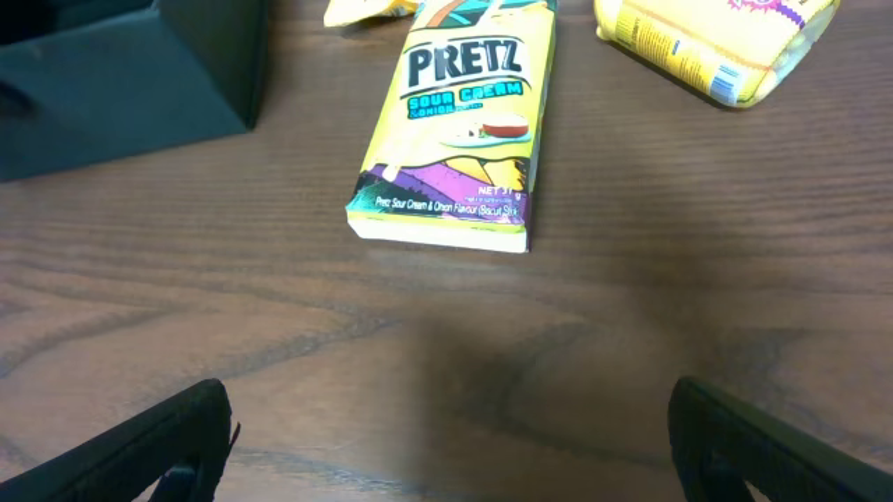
<question>In a left-right mirrored copy of the photo, which side of the yellow pack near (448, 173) is the yellow packet near (730, 43) on, right or left?</question>
<answer>left</answer>
<question>When the yellow pack is pulled away from the yellow packet near (730, 43), which side of the yellow pack goes first, left or right?</question>
<answer>left</answer>
<question>If you convert top-origin pixel y to y-up coordinates using y' = height - y, which has the larger y', the yellow packet near (730, 43) or the yellow pack?</question>
<answer>the yellow packet</answer>
